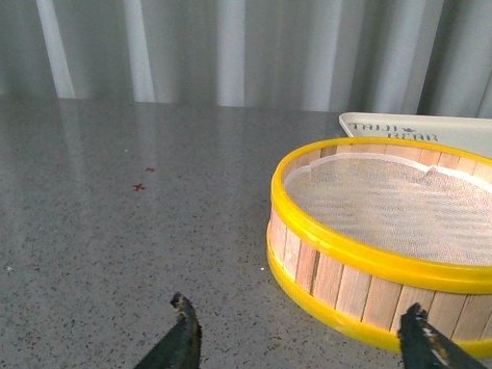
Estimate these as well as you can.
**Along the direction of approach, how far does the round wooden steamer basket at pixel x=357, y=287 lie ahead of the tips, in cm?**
12.4

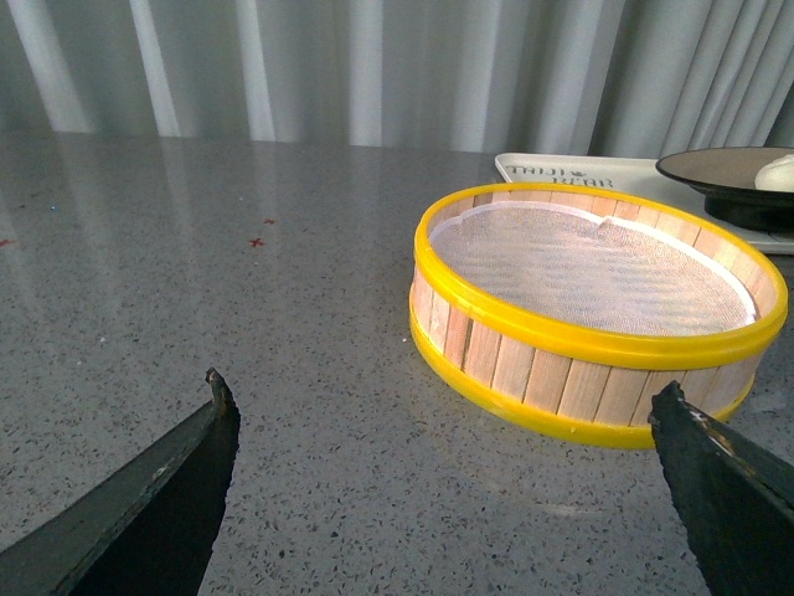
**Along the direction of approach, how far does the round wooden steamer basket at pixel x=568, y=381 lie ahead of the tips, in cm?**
11.2

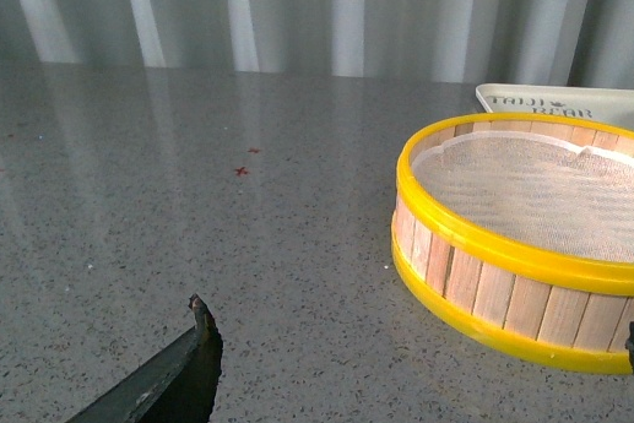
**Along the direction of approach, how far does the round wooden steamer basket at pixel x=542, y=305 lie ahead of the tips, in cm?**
11.5

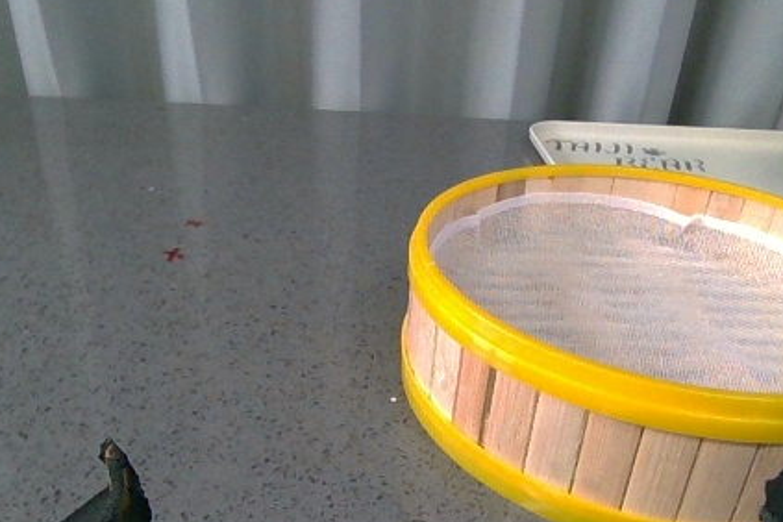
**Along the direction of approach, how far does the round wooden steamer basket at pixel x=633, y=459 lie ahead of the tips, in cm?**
11.3

